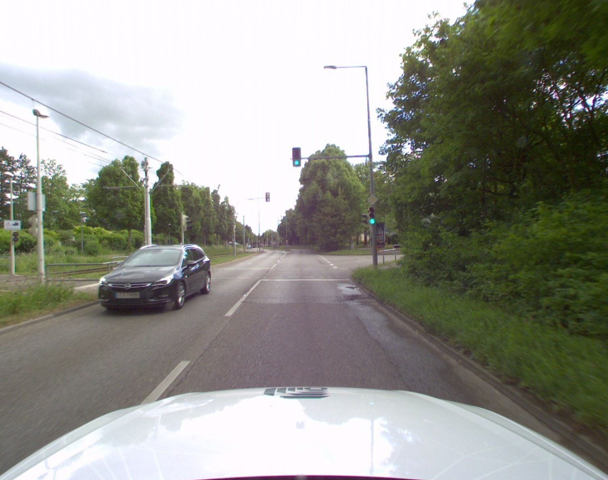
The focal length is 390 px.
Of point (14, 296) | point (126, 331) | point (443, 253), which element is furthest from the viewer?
point (443, 253)

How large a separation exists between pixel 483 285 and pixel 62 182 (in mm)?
74563

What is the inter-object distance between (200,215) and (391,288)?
4914cm

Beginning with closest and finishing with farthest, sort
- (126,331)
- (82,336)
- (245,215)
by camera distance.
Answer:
(82,336), (126,331), (245,215)

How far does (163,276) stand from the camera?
8676mm

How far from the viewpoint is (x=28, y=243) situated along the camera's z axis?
29.0m

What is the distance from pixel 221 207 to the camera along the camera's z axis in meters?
76.7

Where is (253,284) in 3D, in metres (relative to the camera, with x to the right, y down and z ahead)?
(-1.86, 1.58, 13.98)

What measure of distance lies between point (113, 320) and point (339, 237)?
46.4 meters

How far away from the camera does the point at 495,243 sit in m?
6.06

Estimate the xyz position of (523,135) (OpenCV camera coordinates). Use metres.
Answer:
(5.46, -2.56, 9.91)

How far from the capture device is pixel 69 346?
5.66 m

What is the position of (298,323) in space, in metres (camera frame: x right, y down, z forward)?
(-0.11, 1.53, 7.22)

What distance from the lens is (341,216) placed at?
179 feet

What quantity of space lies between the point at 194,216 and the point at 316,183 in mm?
17944

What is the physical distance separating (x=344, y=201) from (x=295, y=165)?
118 ft

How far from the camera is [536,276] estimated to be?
589cm

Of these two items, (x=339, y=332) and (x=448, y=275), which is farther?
(x=448, y=275)

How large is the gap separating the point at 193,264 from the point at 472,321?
6.90 m

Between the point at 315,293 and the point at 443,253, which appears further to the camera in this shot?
the point at 315,293

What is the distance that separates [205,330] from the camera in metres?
6.64

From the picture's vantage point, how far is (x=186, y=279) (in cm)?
938
